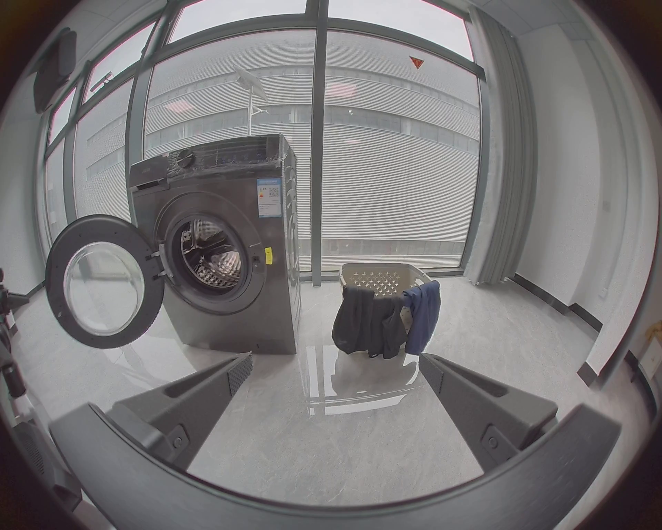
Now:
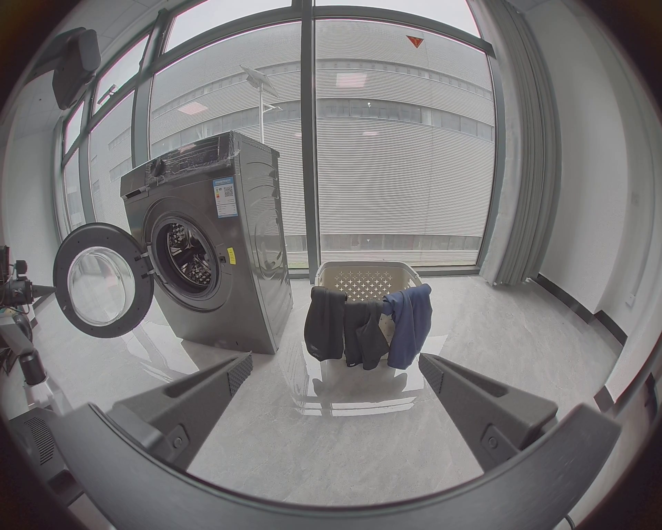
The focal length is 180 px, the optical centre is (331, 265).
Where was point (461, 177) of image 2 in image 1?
[449, 188]
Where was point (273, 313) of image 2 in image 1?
[295, 314]
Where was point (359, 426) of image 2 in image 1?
[390, 409]
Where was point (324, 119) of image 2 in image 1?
[331, 129]
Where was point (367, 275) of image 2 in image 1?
[378, 275]
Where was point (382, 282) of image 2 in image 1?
[391, 281]
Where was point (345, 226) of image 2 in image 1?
[345, 231]
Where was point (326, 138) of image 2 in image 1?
[332, 147]
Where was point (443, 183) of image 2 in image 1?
[433, 194]
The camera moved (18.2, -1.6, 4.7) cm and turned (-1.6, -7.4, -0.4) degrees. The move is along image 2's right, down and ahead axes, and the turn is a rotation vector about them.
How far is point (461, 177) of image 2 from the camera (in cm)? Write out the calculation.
In image 1: (449, 188)
Lens distortion: too large to triangulate
Estimated depth ≈ 108.6 cm
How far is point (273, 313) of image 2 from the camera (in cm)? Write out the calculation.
In image 1: (295, 314)
Lens distortion: small
Corrected for the turn = (295, 314) rotated by (1.6, 7.4, 0.4) degrees = (319, 308)
Disparity in x = 319 − 273 = 46 px
Pixels from centre = 319 − 331 = -12 px
Depth = (focal length × move right − pixels from centre × move ahead) ÷ disparity = (180 × 18.2 − (-12) × 4.7) ÷ 46 = (3276 − (-56.4)) ÷ 46 = 3332.4 ÷ 46 = 72.4 cm
